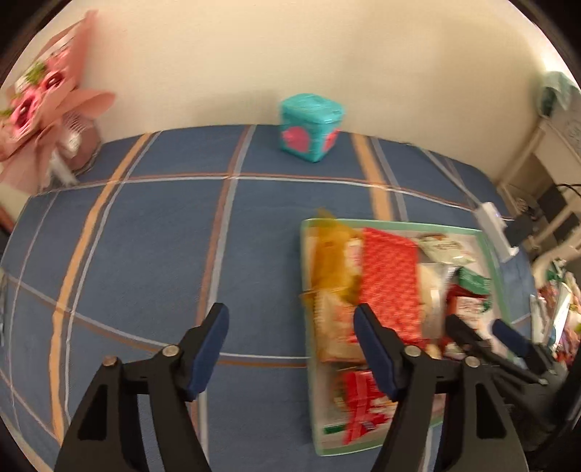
Can you tell how far the point at x=357, y=387 is from the camera?
roughly 0.125 meters
How far away does the point at x=430, y=238 sit from the point where this was shot?
roughly 0.253 meters
Work out how far the point at x=350, y=194 is from the point at x=357, y=387.
roughly 0.240 meters
